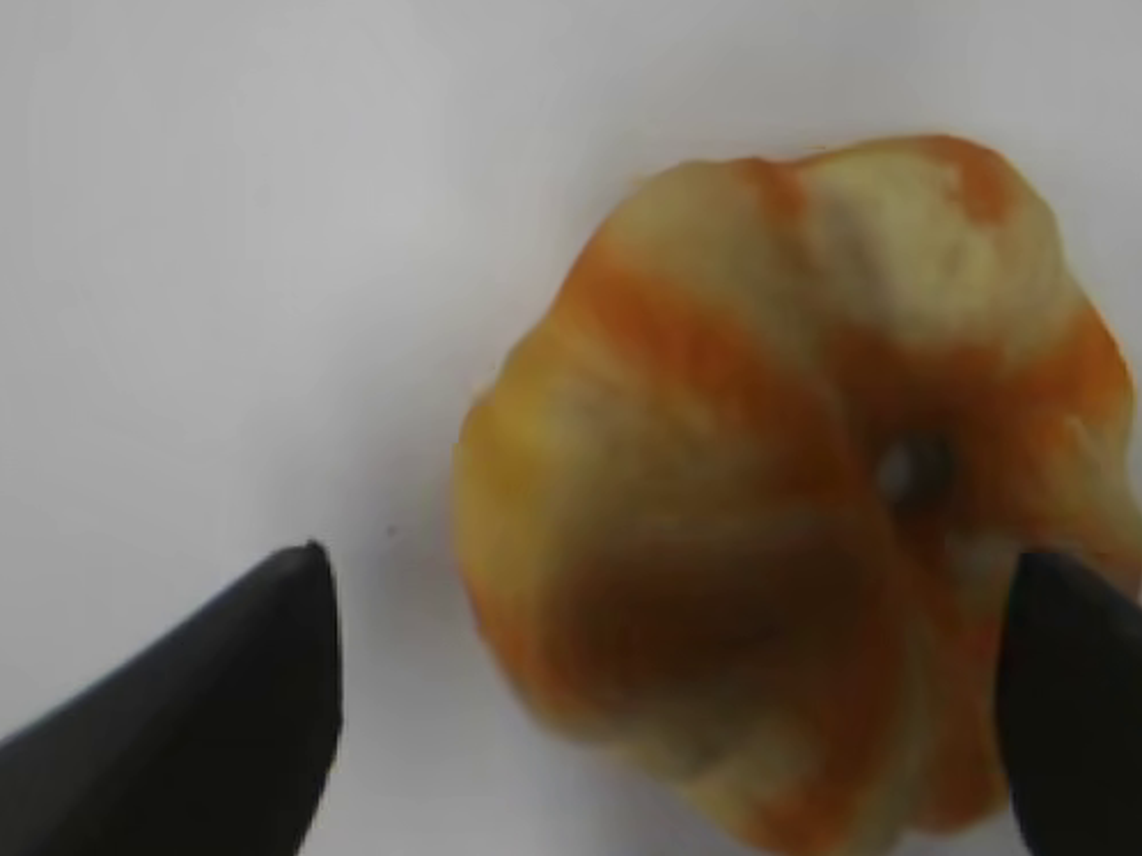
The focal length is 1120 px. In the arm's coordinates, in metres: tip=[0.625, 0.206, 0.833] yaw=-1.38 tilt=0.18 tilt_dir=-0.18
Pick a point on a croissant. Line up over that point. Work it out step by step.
Croissant: at (803, 494)
Going straight down, the gripper lands at: (660, 590)
Gap right in the picture ~ 0.017 m
Gap up in the picture ~ 0.011 m
Picture right, in the arm's axes = (cos(yaw), sin(yaw)) = (cos(-1.38), sin(-1.38)) = (0.190, -0.982)
Picture up, in the arm's axes = (-sin(yaw), cos(yaw)) = (0.982, 0.190)
Move = gap right * picture right + gap up * picture up = 0.017 * (0.190, -0.982) + 0.011 * (0.982, 0.190) = (0.014, -0.015) m
New position = tip + move = (0.625, 0.206) + (0.014, -0.015) = (0.639, 0.191) m
Length of the move = sqrt(0.014**2 + (-0.015)**2) = 0.021 m
Lined up to begin with (within 0.02 m)? 0.021 >= 0.02, so no
